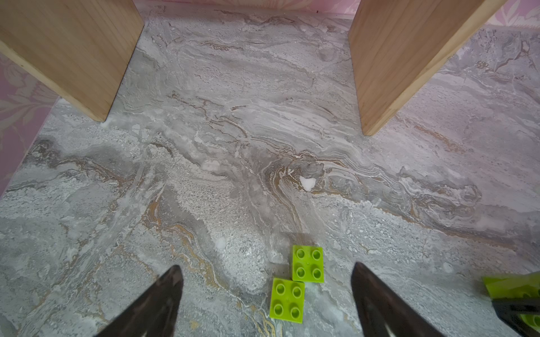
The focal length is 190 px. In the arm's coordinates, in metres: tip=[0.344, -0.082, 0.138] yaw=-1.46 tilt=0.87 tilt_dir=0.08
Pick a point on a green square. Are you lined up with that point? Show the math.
Green square: at (287, 290)
Where the gripper would land if lowered vertically: (263, 260)
Offset right in the image ≈ 0.024 m
Offset up in the image ≈ -0.025 m
Image right, in the arm's axes = (cos(yaw), sin(yaw)) = (cos(-1.46), sin(-1.46)) = (0.111, -0.994)
Image up, in the arm's axes = (-sin(yaw), cos(yaw)) = (0.994, 0.111)
Move = offset right × image right + offset up × image up = 0.024 × (0.111, -0.994) + (-0.025) × (0.994, 0.111) = (-0.022, -0.027) m
Goal = tip + move = (0.344, -0.082) + (-0.022, -0.027) = (0.322, -0.109) m
Distance to move = √((-0.022)² + (-0.027)²) = 0.035 m
Lined up (within 0.02 m)? 0.035 ≥ 0.02, so no
